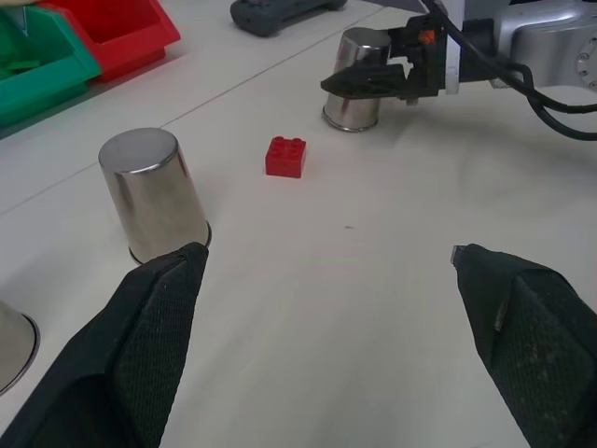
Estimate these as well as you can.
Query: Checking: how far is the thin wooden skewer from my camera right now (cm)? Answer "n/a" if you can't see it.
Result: n/a
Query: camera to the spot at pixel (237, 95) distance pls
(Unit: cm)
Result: 40.7
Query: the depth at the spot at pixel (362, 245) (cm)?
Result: 26.6
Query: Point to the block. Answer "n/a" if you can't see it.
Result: (285, 156)
